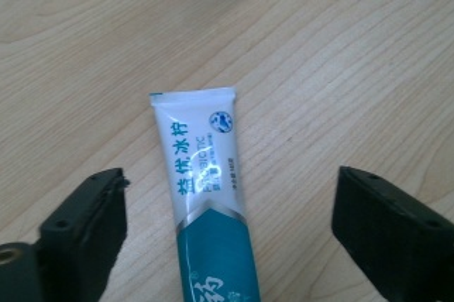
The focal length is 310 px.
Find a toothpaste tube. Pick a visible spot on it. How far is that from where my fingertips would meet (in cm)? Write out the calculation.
Where the fingertips would meet: pixel (223, 189), depth ~ 11.4 cm
Toothpaste tube: pixel (193, 113), depth ~ 16.2 cm
Ahead = object depth - fingertip depth = 16.2 - 11.4 = 4.8 cm
Right of the fingertips ~ -1.2 cm
Down from the fingertips ~ -3.7 cm
Distance = sqrt(ahead**2 + right**2 + down**2) = sqrt(4.8**2 + (-1.2)**2 + (-3.7)**2) = 6.2 cm
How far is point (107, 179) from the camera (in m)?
0.09
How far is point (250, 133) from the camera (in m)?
0.17
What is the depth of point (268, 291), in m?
0.15
